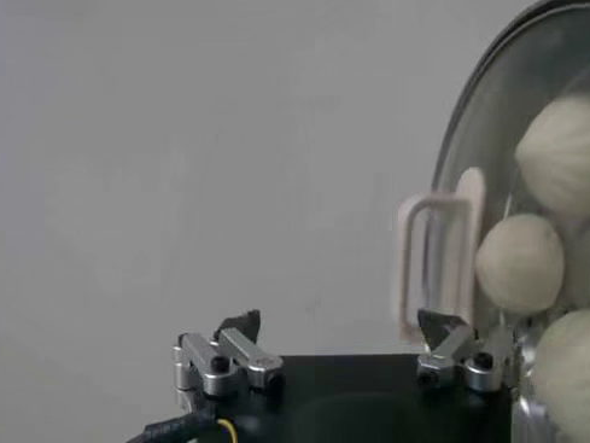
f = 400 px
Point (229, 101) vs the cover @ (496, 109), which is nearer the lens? cover @ (496, 109)
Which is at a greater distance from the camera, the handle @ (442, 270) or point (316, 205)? point (316, 205)
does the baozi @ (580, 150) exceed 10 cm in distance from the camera yes
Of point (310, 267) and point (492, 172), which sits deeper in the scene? point (310, 267)
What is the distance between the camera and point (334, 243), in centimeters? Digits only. 55.3
